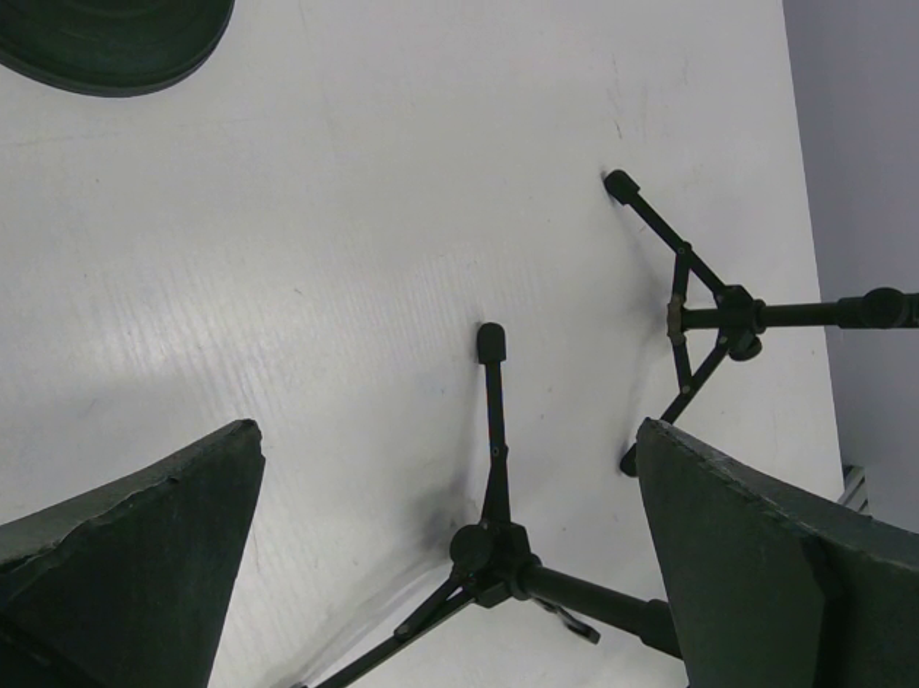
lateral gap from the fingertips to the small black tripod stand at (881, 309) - Right by 22.1 cm.
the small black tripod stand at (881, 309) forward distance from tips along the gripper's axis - 14.7 cm.
